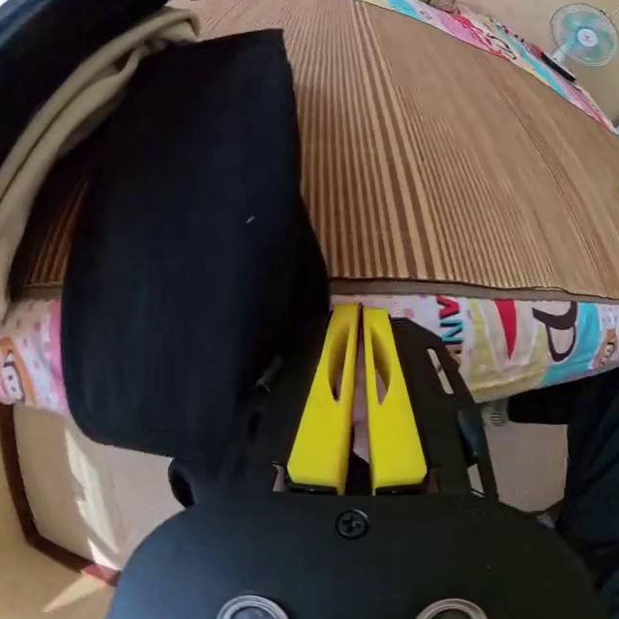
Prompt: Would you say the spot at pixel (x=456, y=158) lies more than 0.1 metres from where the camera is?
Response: yes

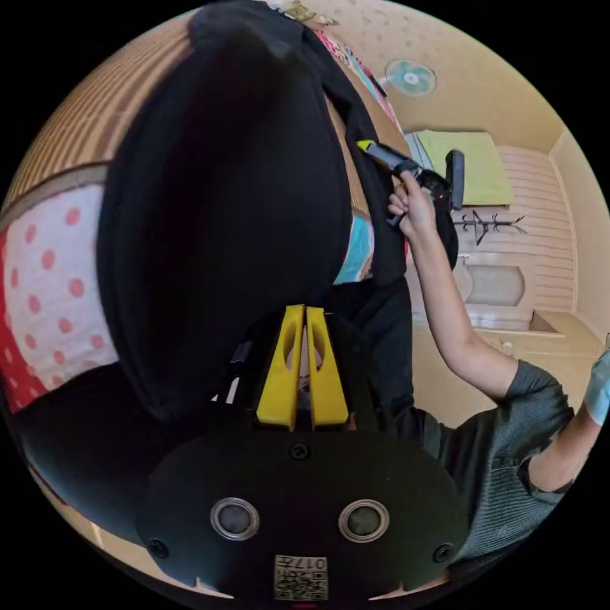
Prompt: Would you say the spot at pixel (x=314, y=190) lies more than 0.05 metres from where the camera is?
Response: yes

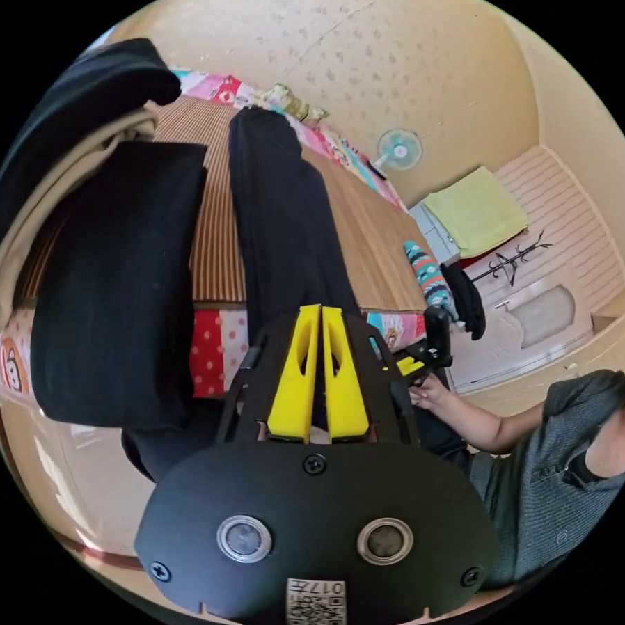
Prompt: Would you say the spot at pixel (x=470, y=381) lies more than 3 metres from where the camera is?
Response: no

